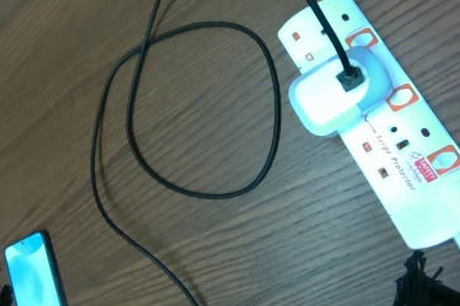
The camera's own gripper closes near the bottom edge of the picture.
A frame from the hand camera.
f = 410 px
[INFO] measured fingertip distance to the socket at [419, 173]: 256 millimetres
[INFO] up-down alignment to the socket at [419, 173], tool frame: 73 millimetres down
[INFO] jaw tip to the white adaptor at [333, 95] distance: 234 millimetres
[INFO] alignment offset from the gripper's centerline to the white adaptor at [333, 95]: 96 millimetres to the right, 23 millimetres down
